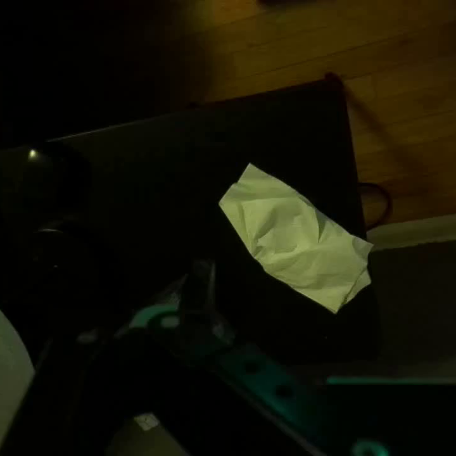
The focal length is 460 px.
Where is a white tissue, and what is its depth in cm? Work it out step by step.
Location: (303, 247)
Opposite edges: (226, 192), (361, 288)
Span in the image = sqrt((361 - 226)**2 + (288 - 192)**2) = 166 px
True span ~ 21.9 cm
Depth = focal length * true span / span in the image = 460 * 21.9 / 166 = 60.7 cm
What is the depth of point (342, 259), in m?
0.605
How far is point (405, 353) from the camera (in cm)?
85.6
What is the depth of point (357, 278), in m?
0.610
